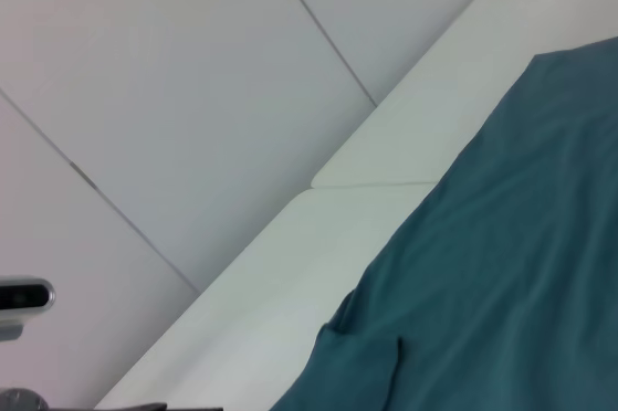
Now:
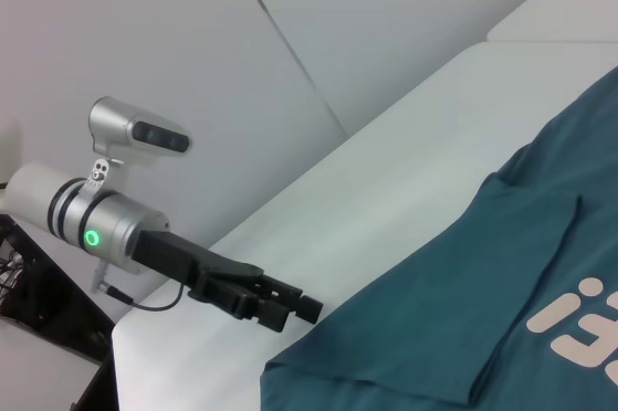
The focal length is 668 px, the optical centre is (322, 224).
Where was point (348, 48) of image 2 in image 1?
[185, 211]
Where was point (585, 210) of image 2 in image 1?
[406, 351]
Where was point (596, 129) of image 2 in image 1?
[407, 269]
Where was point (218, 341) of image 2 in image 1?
out of view
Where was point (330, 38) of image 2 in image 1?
[164, 205]
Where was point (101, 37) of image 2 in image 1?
out of view
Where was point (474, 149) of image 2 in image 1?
[311, 297]
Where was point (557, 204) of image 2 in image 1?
[383, 348]
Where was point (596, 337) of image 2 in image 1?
out of view
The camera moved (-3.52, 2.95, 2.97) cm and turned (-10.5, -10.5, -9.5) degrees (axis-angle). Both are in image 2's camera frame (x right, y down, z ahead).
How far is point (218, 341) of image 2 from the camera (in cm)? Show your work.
Match in image 1: out of view, so can't triangulate
Depth: about 64.7 cm
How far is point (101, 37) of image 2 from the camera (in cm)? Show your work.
Match in image 1: out of view, so can't triangulate
Depth: about 79.8 cm
